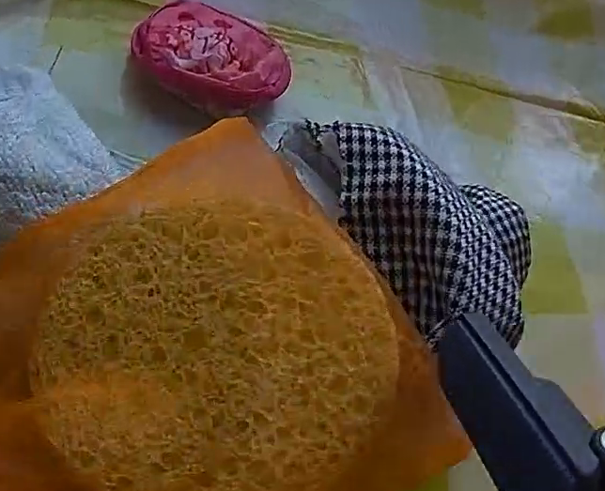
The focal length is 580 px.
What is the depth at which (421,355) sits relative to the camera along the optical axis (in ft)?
0.43

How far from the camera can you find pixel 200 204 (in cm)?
12.3

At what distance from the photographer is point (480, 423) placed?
97mm

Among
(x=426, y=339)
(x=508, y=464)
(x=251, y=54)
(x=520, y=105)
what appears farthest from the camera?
(x=520, y=105)

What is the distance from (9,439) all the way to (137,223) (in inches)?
2.01

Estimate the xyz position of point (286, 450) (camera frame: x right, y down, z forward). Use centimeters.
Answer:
(-0.2, 3.9, 10.7)

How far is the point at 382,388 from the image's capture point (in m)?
0.12

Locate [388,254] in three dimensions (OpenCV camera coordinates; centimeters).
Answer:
(2.3, 0.3, 15.7)

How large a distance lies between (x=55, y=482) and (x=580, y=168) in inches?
14.00

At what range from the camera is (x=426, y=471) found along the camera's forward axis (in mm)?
125

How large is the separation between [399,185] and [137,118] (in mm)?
124

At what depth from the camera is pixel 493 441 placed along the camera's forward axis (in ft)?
0.30

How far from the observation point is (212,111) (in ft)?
0.79

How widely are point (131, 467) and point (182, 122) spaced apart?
173 mm

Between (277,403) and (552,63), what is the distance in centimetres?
37.8

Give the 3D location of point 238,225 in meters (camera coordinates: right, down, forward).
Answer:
(-0.013, -0.004, 0.120)

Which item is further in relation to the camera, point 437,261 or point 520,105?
point 520,105

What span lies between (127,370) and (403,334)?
0.199 ft

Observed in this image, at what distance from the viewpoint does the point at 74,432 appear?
94 millimetres

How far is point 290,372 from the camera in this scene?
11.1cm

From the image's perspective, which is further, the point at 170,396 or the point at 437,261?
the point at 437,261

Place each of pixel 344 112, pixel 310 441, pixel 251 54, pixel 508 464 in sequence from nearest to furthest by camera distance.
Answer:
1. pixel 508 464
2. pixel 310 441
3. pixel 251 54
4. pixel 344 112

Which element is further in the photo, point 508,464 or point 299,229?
point 299,229
